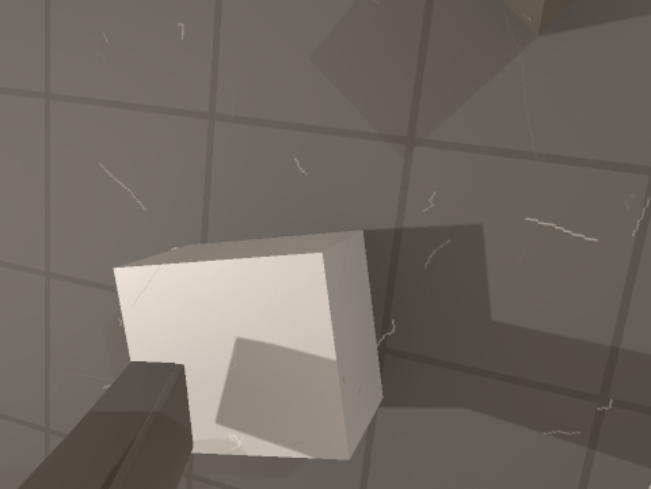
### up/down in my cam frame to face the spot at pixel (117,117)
up

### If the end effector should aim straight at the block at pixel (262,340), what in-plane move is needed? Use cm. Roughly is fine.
4 left, then 1 up

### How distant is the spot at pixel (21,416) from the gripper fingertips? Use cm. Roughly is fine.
14

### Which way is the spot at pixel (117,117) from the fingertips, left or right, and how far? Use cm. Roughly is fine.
8 left

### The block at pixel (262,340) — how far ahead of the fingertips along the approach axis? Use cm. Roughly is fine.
1

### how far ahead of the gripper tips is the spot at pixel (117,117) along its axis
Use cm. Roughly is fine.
6

